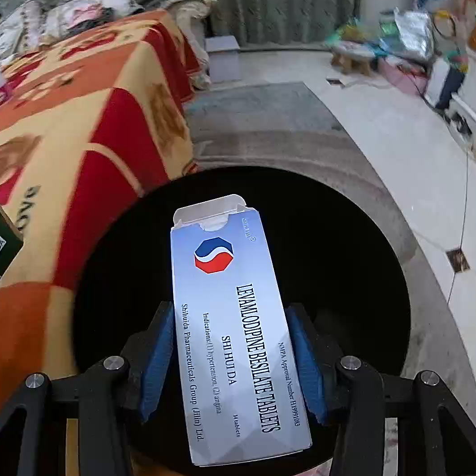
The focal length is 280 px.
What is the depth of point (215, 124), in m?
1.05
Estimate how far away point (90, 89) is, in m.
0.31
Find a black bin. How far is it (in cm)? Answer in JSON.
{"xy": [381, 280], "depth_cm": 15.5}
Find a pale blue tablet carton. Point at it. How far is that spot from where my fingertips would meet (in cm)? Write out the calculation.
Where the fingertips would meet: pixel (228, 316), depth ≈ 12.9 cm
Pale blue tablet carton: pixel (240, 339), depth ≈ 10.0 cm
Ahead = object depth - fingertip depth = 10.0 - 12.9 = -2.9 cm
Right of the fingertips ≈ 0.4 cm
Down from the fingertips ≈ 0.1 cm
Total distance = sqrt(ahead^2 + right^2 + down^2) = sqrt((-2.9)^2 + 0.4^2 + 0.1^2) = 2.9 cm
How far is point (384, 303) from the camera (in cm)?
14.8
